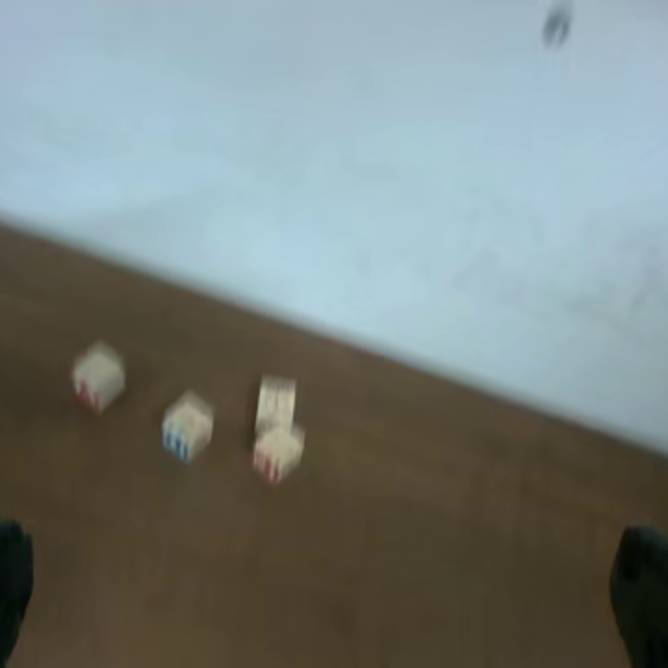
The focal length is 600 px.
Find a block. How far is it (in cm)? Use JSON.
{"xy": [99, 379], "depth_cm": 50.4}
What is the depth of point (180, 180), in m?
0.553
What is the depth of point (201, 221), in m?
0.578
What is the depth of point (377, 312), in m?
0.595
